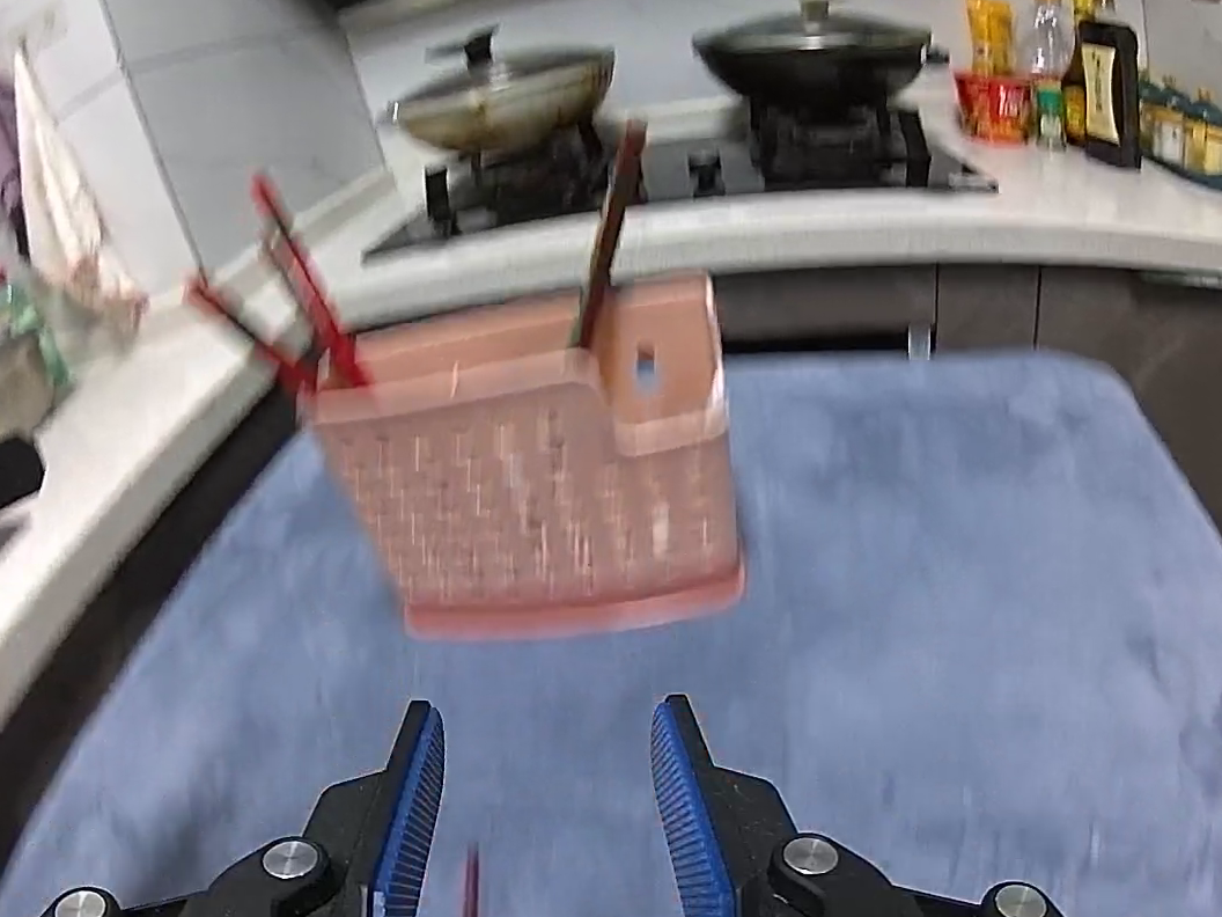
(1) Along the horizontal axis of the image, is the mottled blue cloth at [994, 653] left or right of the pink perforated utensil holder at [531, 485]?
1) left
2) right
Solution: 2
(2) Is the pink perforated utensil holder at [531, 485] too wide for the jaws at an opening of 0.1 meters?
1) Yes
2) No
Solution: 1
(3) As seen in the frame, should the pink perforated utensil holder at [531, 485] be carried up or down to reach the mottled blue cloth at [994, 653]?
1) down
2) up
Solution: 1
